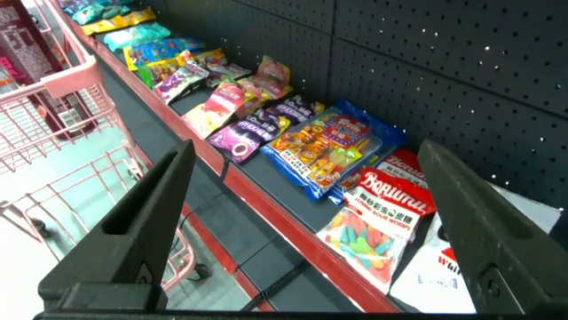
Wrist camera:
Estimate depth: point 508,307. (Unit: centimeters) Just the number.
7
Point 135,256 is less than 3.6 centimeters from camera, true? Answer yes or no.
no
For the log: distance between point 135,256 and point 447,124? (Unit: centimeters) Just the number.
55
